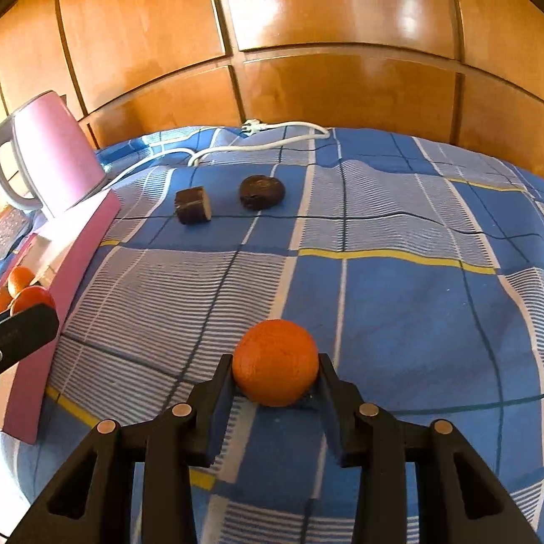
How distant is the blue bedsheet at (452, 284) from the orange at (275, 357)? (Unit: millimetres) The 3D distance between the orange at (275, 357) and the blue bedsheet at (452, 284) comes to 131 mm.
Could you tell me the width of the orange at (275, 357)? (Unit: millimetres) For the orange at (275, 357), the width is 35 mm.
How much distance separates the camera from the orange at (275, 357)? (Unit: millimetres) Relative to the camera, the orange at (275, 357) sits at a depth of 96 mm.
Estimate how far from the lens the blue bedsheet is. (Unit: millimetres) Relative to the camera, the blue bedsheet sits at a depth of 143 mm.
